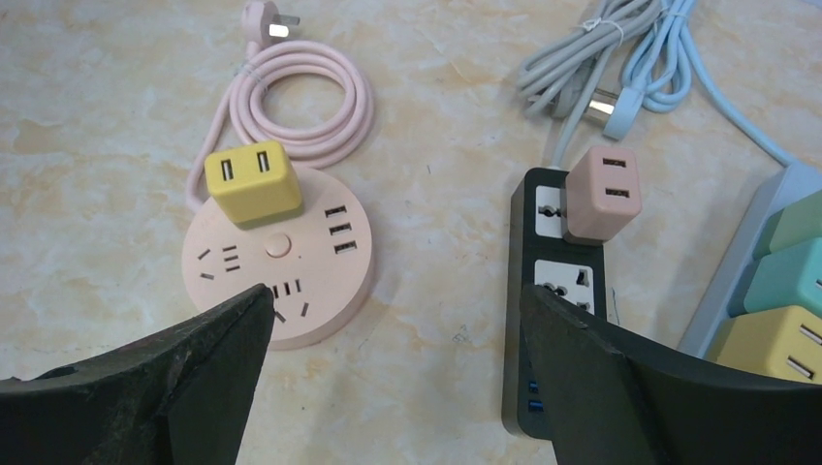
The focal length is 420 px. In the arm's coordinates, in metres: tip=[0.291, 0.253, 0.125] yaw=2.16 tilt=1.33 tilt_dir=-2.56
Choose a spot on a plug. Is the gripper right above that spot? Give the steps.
Plug: pixel (252, 181)
Spot straight below the gripper: (396, 353)
Error right in the image ≈ -0.072 m
Error up in the image ≈ 0.066 m
Image right, in the arm's axes = (cos(yaw), sin(yaw)) = (cos(2.16), sin(2.16)) = (-0.556, 0.831)
Image up, in the arm's axes = (-sin(yaw), cos(yaw)) = (-0.831, -0.556)
Move = error right * image right + error up * image up = -0.072 * (-0.556, 0.831) + 0.066 * (-0.831, -0.556) = (-0.015, -0.097) m
Goal = tip + move = (0.291, 0.253) + (-0.015, -0.097) = (0.276, 0.156) m
Distance to move = sqrt((-0.015)^2 + (-0.097)^2) = 0.098 m
Lined up (within 0.02 m)? 0.098 >= 0.02, so no
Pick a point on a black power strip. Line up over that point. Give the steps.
Black power strip: pixel (566, 263)
Spot straight below the gripper: (396, 353)
Error right in the image ≈ 0.097 m
Error up in the image ≈ 0.045 m
Image right, in the arm's axes = (cos(yaw), sin(yaw)) = (cos(2.16), sin(2.16)) = (-0.556, 0.831)
Image up, in the arm's axes = (-sin(yaw), cos(yaw)) = (-0.831, -0.556)
Move = error right * image right + error up * image up = 0.097 * (-0.556, 0.831) + 0.045 * (-0.831, -0.556) = (-0.091, 0.056) m
Goal = tip + move = (0.291, 0.253) + (-0.091, 0.056) = (0.200, 0.309) m
Distance to move = sqrt((-0.091)^2 + 0.056^2) = 0.107 m
Already lined up (within 0.02 m)? 0.107 >= 0.02, so no
